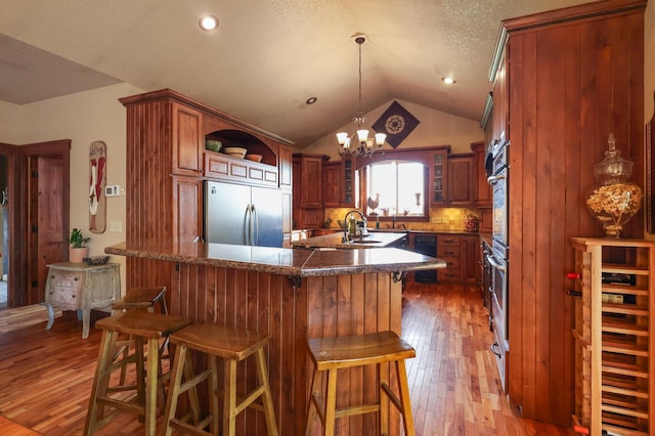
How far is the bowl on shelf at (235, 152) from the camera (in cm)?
396.3
